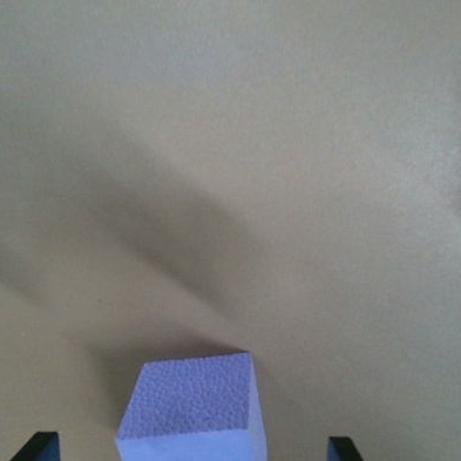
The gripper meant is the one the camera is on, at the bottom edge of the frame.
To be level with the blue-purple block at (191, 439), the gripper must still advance 31 mm.
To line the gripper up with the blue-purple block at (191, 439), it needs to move 3 mm to the left.
